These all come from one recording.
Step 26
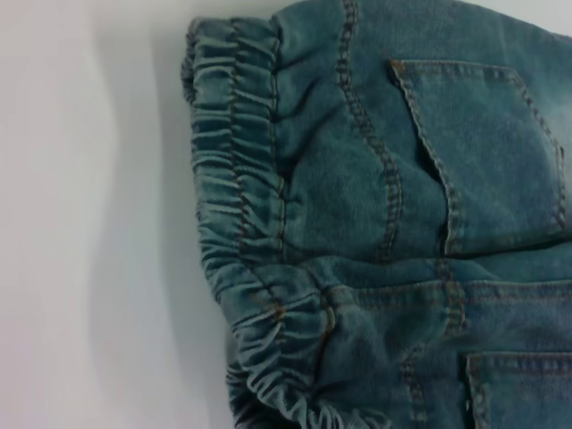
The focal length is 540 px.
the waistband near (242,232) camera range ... 0.226m
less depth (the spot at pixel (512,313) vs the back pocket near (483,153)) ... the spot at pixel (512,313)
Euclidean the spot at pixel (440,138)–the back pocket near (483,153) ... 0.036m
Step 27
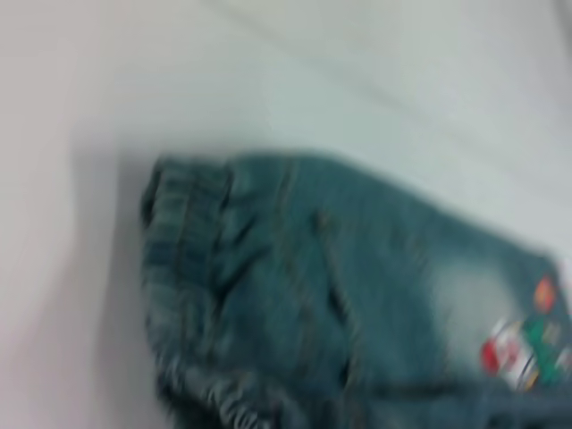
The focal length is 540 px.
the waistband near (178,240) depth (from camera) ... 0.268m
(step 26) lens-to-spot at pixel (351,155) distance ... 0.253m
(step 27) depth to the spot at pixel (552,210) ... 0.659m
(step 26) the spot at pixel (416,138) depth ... 0.284m
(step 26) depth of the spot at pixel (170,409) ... 0.203m
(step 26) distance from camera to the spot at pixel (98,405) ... 0.193m
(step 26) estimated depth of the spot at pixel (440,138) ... 0.296m
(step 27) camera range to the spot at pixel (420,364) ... 0.366m
